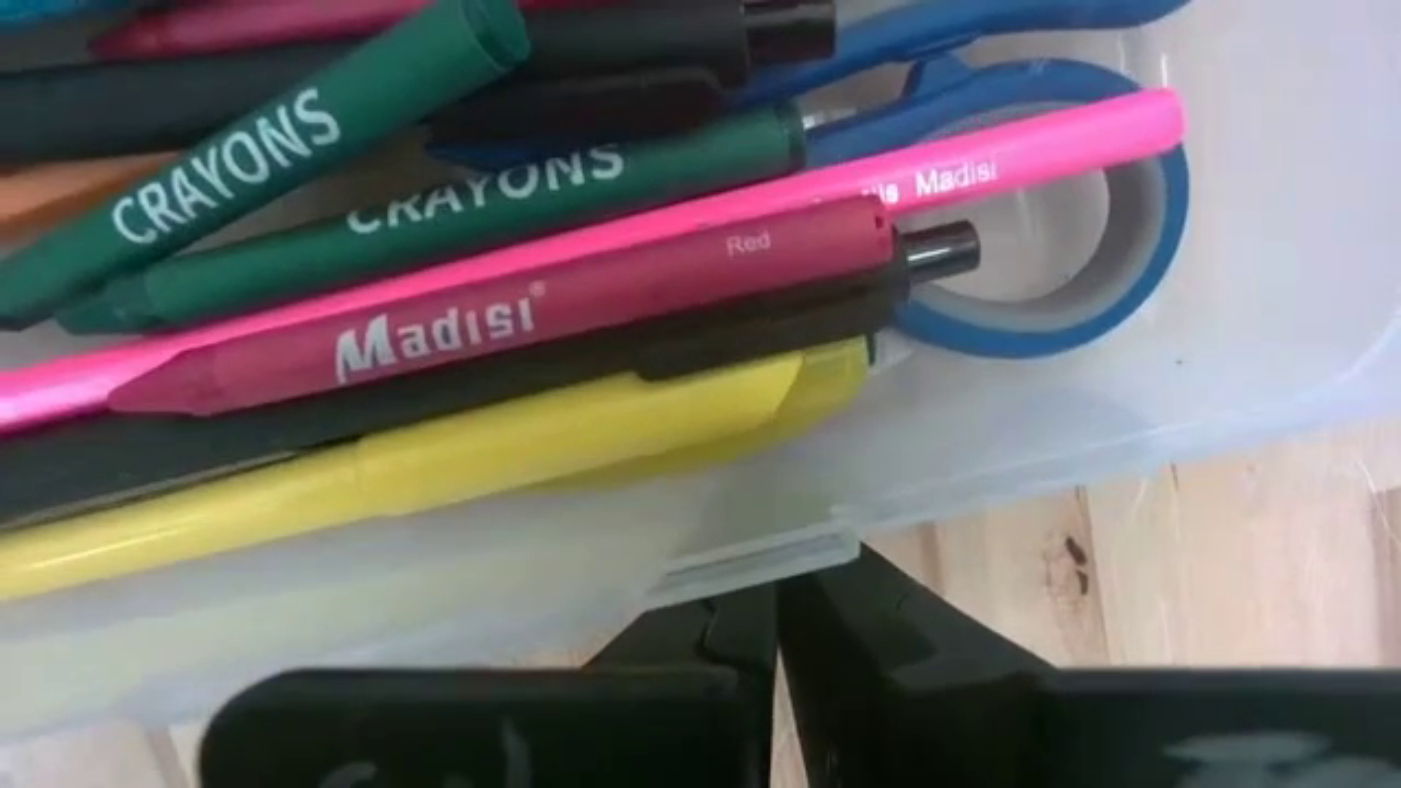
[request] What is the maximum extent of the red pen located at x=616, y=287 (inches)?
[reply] 3.7 in
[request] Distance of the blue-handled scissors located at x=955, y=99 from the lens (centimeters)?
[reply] 9.0 cm
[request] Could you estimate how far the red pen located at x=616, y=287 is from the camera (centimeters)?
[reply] 8.0 cm
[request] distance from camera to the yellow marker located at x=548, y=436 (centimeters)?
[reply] 8.4 cm
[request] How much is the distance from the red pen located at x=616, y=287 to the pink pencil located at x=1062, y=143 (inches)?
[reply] 2.2 in
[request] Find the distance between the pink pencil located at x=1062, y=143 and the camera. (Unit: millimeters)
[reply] 84 mm
